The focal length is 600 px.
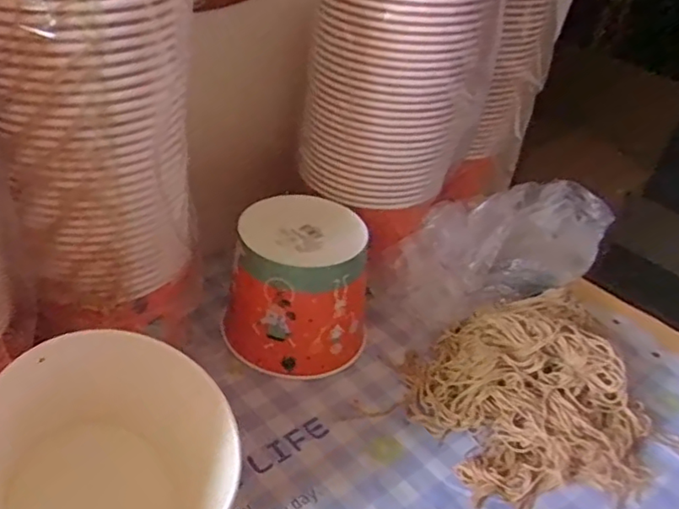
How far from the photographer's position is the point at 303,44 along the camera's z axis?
27.21 inches

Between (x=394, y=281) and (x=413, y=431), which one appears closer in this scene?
(x=413, y=431)

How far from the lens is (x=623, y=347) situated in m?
0.76

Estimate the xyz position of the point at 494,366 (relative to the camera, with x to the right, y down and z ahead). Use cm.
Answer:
(15.2, 11.2, 60.7)

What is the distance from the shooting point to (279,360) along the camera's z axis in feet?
2.02

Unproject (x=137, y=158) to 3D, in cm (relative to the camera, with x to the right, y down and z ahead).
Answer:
(-14.2, -6.8, 41.4)

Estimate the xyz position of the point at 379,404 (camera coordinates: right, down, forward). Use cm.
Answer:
(4.1, 15.7, 61.8)

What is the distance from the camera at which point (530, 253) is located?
30.82 inches

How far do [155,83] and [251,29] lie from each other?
34.6cm

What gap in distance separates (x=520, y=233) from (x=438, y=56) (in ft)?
0.83

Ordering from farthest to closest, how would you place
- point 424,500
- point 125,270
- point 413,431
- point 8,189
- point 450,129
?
point 450,129, point 413,431, point 424,500, point 125,270, point 8,189

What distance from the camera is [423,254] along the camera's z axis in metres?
0.68

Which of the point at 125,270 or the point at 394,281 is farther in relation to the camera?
the point at 394,281

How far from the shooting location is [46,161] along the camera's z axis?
40.0cm

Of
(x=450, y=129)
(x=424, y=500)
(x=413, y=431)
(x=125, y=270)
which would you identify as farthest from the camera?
(x=450, y=129)

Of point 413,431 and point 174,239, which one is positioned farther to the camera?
point 413,431

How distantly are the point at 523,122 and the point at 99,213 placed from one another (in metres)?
0.54

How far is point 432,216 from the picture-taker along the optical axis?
2.248ft

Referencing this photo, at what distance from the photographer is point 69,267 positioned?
0.45 m

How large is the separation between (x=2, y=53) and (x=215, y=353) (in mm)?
365

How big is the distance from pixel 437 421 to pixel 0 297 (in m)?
0.41

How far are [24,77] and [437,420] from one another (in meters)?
0.46

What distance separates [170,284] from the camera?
0.54 metres
